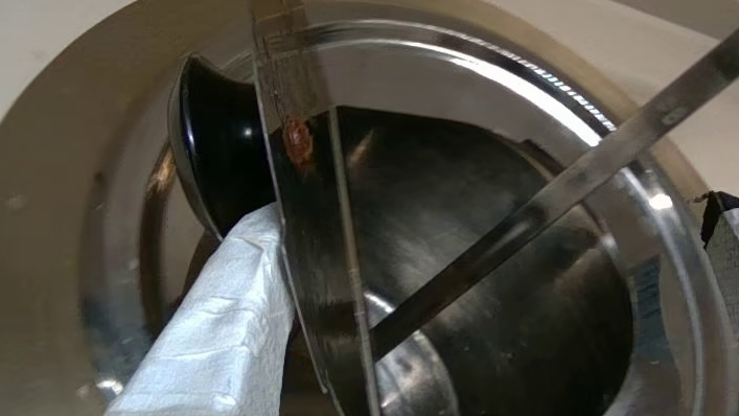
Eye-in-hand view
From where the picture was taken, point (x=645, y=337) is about 24.3 cm away.
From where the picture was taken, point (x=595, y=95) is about 28.8 cm away.
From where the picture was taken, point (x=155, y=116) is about 21.2 cm away.
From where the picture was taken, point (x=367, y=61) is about 25.2 cm away.
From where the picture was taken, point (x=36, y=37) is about 22.0 cm away.
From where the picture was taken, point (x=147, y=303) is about 18.4 cm away.
